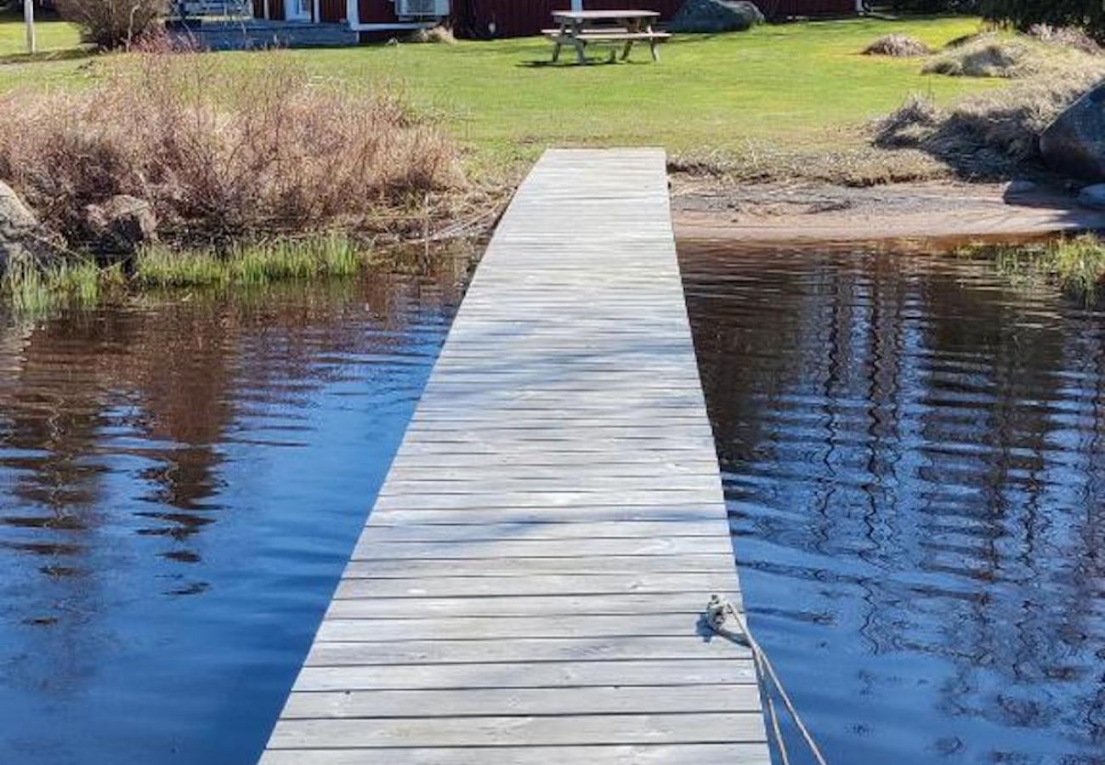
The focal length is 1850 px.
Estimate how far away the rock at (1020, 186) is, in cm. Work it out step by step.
Edge pixels: (1005, 186), (1036, 185)
True span ~ 34.5 cm
Span in the image = sqrt((1036 - 1005)**2 + (186 - 185)**2) = 31 px
Depth = focal length * true span / span in the image = 1850 * 34.5 / 31 = 2058.9 cm
